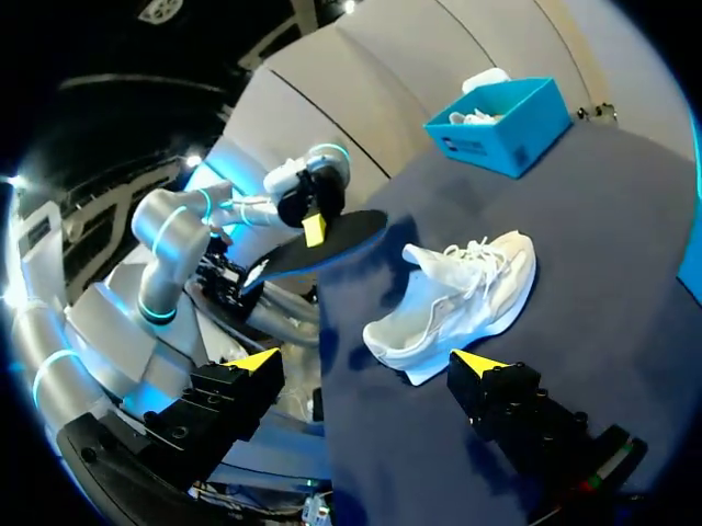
Question: How far apart are the surface at (415, 388) and the surface at (306, 427) in real space, point to point? In inches, please.
Answer: The distance is about 22.6 inches.

Question: Depth reading at the surface at (395, 147)? In inches, please.
Answer: About 62.8 inches.

Question: Which is at less depth: the surface at (555, 290) or the surface at (415, 388)?
Answer: It looks like the surface at (555, 290) is nearer.

Question: Does the camera see the surface at (236, 358) from a shorter distance than the surface at (416, 332)?
Answer: no

Question: the surface at (340, 466) vs the surface at (306, 427), which is further away
Answer: the surface at (306, 427)

